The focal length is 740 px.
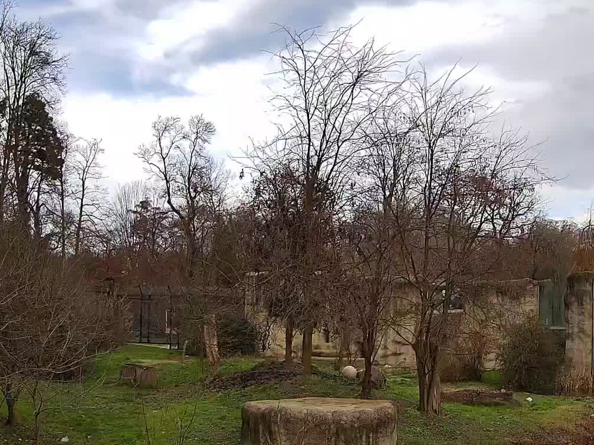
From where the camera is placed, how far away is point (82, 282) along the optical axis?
799 inches

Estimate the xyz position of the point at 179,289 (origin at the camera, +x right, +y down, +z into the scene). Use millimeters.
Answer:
(-3884, 2230, 24995)

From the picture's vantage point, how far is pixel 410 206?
12.3 meters

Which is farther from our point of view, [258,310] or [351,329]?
[258,310]

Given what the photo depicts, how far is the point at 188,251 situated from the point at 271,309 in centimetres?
1276

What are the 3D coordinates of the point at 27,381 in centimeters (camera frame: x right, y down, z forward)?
(-355, 211, 1003)

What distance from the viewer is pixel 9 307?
440 inches

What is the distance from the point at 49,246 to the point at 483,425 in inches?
562

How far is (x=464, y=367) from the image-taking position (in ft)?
63.5

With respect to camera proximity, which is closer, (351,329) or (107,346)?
(351,329)

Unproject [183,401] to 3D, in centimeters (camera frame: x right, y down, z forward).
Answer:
(-207, 329, 1372)

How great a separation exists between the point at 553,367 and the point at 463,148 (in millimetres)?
8156

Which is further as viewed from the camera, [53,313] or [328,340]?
[328,340]

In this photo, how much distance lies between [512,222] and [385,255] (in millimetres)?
2251

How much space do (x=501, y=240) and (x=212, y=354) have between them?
10263mm

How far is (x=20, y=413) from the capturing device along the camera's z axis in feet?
40.5

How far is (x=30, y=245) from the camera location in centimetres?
1651

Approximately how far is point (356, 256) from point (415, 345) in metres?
1.91

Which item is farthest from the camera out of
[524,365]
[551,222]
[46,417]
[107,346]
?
[551,222]

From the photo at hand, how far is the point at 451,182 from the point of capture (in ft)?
38.9

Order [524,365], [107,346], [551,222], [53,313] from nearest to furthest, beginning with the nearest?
[53,313] < [524,365] < [107,346] < [551,222]

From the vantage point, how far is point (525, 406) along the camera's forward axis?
14911 mm

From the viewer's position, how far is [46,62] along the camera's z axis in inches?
1078
